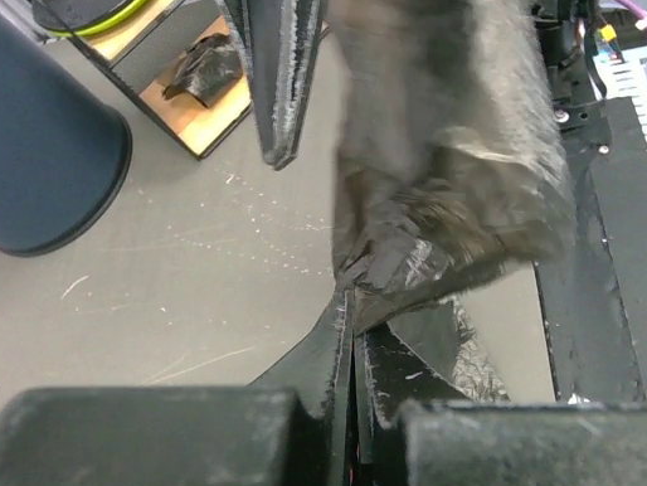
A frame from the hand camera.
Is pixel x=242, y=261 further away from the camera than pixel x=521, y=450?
yes

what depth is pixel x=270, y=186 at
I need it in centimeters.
55.0 cm

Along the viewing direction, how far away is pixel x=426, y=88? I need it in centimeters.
13.0 cm

